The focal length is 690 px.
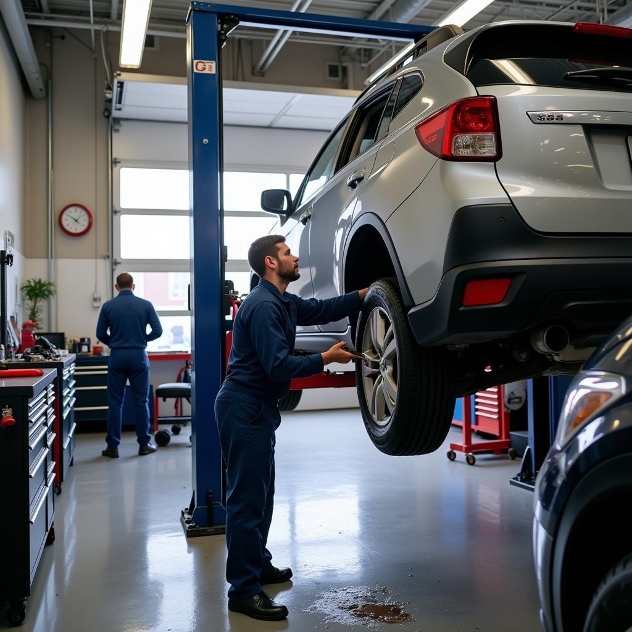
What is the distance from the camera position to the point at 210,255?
163 inches

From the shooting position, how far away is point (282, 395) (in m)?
3.05

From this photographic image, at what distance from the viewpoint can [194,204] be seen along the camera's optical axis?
412 centimetres

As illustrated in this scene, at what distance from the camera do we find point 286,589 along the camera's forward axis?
3201 mm

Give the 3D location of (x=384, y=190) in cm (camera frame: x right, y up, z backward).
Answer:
(24, 45, -244)

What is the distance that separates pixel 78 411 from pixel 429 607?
5.87m

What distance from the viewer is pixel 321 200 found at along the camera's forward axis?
338cm

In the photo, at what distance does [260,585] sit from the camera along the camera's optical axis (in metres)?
2.98

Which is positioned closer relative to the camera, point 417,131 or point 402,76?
point 417,131

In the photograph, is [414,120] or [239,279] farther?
[239,279]

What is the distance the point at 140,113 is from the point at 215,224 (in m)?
5.69

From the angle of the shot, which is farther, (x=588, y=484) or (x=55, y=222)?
(x=55, y=222)

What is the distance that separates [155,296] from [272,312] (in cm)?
697

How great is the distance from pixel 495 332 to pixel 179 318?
8.01 meters

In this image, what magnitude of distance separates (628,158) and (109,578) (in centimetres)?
292

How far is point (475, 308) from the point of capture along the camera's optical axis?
2008 mm

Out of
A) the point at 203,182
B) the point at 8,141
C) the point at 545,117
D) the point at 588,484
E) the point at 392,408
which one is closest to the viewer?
the point at 588,484

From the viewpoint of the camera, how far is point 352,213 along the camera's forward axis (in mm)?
2779

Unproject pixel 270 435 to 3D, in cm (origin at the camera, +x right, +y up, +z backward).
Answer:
(-20, -52, -298)

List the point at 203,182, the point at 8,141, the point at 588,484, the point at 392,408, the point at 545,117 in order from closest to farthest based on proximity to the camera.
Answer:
the point at 588,484 → the point at 545,117 → the point at 392,408 → the point at 203,182 → the point at 8,141

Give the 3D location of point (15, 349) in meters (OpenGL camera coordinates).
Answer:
(-2.51, -0.28, -5.74)

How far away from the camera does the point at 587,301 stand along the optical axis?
1.98 metres

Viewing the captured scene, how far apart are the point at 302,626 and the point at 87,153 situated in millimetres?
7942
